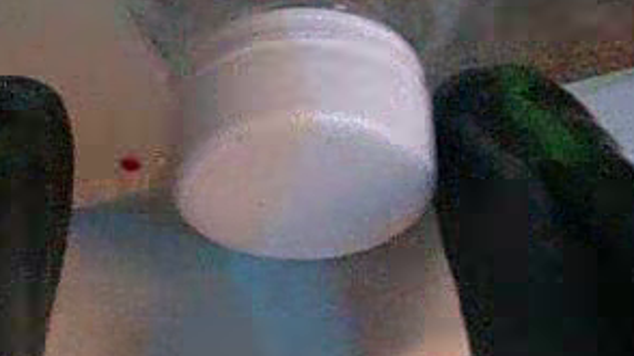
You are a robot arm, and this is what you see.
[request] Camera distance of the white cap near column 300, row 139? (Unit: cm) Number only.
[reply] 8.7
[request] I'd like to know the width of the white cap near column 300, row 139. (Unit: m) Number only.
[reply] 0.026
